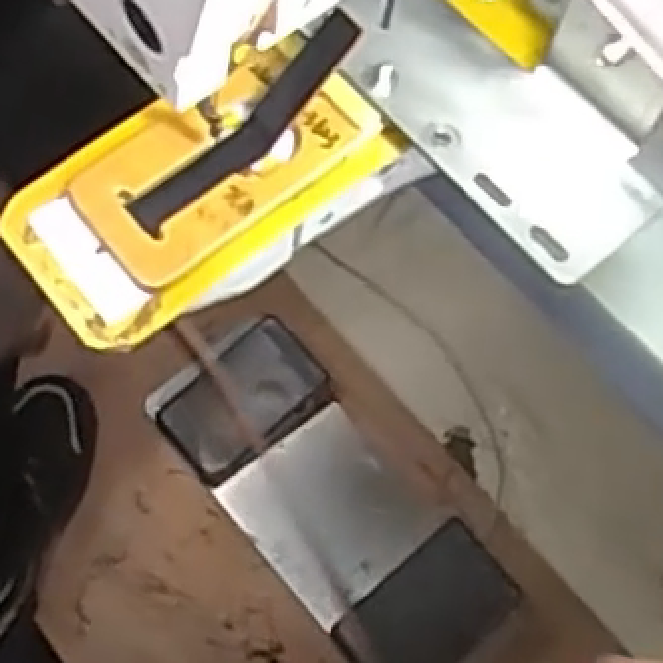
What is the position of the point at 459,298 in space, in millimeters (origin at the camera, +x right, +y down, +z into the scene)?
(131, -36, 1226)

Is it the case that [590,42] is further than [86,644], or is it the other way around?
[86,644]

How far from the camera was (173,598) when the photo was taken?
108.5cm

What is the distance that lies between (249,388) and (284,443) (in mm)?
62

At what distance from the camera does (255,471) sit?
111.2cm

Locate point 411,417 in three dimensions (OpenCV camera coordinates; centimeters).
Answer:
(7.8, 8.4, 118.9)

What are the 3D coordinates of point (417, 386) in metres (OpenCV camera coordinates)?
(0.085, 0.053, 1.203)

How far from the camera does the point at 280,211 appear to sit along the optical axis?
0.40 m

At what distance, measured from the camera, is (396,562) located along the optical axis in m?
1.10

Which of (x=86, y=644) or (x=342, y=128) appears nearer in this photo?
(x=342, y=128)

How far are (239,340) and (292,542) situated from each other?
0.19 meters

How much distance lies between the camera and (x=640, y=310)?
0.56 m

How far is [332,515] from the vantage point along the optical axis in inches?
43.76

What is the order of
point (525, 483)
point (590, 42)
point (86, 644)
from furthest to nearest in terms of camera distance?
1. point (525, 483)
2. point (86, 644)
3. point (590, 42)

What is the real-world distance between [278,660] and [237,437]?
0.649ft

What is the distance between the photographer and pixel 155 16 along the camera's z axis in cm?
27.9

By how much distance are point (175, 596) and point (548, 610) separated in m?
0.33

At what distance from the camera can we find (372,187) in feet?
1.47

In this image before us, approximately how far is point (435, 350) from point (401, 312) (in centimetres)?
5.2

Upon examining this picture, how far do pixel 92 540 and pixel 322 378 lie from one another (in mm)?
264

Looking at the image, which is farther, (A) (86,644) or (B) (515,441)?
(B) (515,441)

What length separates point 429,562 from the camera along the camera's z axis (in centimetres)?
109.4

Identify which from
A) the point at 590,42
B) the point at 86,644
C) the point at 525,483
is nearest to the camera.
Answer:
the point at 590,42
